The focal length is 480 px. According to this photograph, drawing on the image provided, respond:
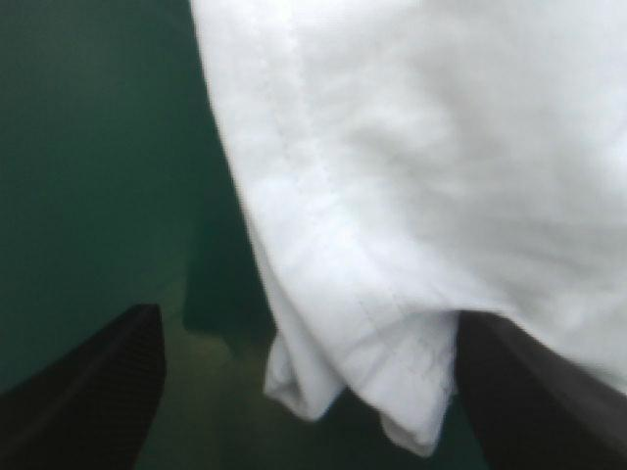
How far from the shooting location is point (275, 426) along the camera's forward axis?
142mm

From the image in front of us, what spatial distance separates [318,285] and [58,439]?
62 mm

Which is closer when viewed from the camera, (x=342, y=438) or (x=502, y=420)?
(x=502, y=420)

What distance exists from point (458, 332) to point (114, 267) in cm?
9.8

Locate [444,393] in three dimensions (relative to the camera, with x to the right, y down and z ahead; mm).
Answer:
(34, 46, 122)

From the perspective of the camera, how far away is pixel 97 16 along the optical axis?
134mm

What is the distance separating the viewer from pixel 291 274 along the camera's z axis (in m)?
0.117

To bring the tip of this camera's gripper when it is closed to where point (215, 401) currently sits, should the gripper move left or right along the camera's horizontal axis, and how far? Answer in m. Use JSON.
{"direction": "left", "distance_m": 0.029}

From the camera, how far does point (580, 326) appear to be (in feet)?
0.386

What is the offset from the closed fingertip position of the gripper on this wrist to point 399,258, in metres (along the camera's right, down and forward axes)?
(0.021, -0.020, 0.002)

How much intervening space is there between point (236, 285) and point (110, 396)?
5.2 cm

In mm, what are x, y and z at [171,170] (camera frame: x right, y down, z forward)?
(-39, -11, 137)

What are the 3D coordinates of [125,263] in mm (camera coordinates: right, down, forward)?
(-54, 16, 142)

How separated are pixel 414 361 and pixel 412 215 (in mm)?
36

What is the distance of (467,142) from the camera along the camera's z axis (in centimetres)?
11.9

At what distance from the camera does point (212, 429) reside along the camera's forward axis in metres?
0.145

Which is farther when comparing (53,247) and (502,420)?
(53,247)

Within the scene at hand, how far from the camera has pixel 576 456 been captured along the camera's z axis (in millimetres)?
71

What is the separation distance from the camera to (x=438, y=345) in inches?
4.78

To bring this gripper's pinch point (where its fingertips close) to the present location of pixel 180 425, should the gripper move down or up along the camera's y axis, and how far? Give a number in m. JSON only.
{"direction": "down", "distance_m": 0.033}

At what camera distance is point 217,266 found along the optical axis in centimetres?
13.9

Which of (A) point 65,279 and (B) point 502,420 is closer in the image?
(B) point 502,420

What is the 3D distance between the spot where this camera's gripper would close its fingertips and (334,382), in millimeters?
13

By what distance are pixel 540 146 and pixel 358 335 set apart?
0.063 metres

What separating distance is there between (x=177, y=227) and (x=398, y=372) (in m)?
0.072
